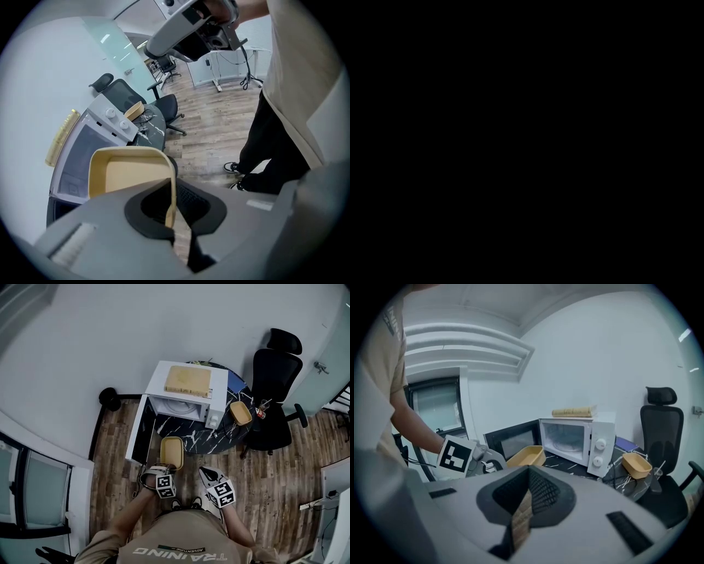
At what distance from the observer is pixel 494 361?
3.808ft

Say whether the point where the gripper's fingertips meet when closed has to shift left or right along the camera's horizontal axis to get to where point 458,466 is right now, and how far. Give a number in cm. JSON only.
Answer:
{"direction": "left", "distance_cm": 13.1}

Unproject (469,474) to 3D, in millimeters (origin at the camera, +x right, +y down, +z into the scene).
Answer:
(-142, 121, 151)

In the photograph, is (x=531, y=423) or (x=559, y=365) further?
(x=559, y=365)

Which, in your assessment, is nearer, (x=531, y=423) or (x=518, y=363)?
(x=531, y=423)

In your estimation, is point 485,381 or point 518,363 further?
point 518,363

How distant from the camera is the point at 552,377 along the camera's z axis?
100.0cm

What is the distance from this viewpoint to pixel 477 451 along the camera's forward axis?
162 millimetres

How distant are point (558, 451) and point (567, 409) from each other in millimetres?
262

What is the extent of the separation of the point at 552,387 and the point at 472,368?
121.4 centimetres

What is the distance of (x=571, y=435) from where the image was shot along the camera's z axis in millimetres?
638

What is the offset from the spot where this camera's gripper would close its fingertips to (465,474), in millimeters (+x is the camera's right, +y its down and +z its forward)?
(-124, 52, 19)

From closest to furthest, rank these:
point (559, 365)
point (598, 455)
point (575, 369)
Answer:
point (598, 455)
point (575, 369)
point (559, 365)

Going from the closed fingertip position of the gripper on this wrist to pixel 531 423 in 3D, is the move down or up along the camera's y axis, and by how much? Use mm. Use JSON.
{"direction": "up", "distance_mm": 55}

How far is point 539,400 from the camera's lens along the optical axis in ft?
4.055

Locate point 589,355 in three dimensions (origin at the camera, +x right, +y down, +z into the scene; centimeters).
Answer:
(64.3, -72.4, 61.4)

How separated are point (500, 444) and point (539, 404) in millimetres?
963

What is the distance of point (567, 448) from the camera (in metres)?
0.477

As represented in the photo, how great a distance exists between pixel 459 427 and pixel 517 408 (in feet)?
3.407

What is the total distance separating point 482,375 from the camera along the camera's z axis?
106.4 cm

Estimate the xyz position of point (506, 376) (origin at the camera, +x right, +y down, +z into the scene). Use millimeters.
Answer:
(-410, -840, 1334)

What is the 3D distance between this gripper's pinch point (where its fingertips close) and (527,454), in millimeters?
239

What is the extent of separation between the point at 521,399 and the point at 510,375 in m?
0.502

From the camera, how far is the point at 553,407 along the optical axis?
1.093 m

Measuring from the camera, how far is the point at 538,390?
47.59 inches

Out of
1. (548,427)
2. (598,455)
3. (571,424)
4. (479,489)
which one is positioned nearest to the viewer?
(479,489)

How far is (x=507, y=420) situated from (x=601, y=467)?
4.337ft
